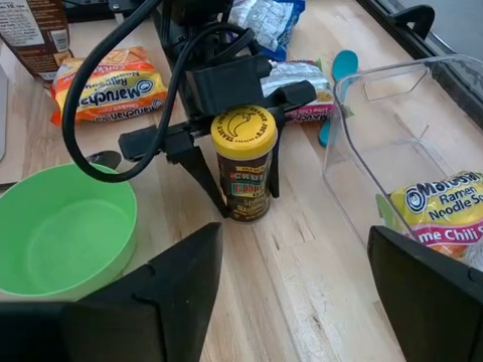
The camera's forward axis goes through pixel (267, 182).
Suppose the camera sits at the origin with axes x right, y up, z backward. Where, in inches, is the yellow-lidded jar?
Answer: (-0.7, 1.6, -9.6)
